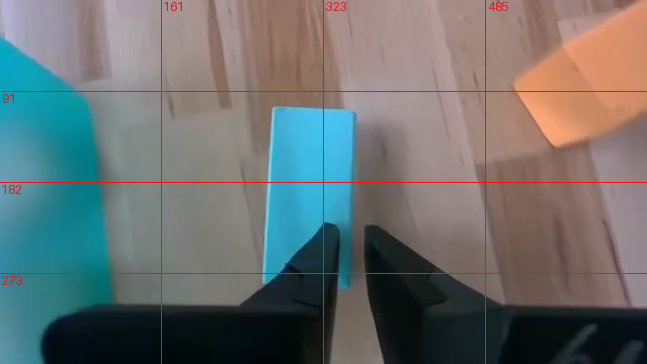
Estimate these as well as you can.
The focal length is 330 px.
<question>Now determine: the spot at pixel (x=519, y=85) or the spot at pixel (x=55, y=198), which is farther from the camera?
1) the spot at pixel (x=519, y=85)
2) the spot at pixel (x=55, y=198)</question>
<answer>1)</answer>
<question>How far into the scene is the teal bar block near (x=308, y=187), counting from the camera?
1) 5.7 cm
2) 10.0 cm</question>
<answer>2)</answer>
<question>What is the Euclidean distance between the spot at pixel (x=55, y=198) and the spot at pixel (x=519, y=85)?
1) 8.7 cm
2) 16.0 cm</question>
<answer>2)</answer>
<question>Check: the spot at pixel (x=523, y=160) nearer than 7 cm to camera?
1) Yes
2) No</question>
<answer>2)</answer>
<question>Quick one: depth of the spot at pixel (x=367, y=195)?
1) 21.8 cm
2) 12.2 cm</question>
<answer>2)</answer>
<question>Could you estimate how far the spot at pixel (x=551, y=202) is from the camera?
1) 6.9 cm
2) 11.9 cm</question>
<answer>2)</answer>
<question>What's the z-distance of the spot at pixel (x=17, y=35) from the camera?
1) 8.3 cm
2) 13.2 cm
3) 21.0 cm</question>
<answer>2)</answer>
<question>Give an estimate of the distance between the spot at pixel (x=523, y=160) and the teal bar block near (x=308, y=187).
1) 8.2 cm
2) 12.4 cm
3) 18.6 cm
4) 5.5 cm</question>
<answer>1)</answer>
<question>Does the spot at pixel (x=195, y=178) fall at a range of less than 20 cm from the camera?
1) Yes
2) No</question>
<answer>1)</answer>
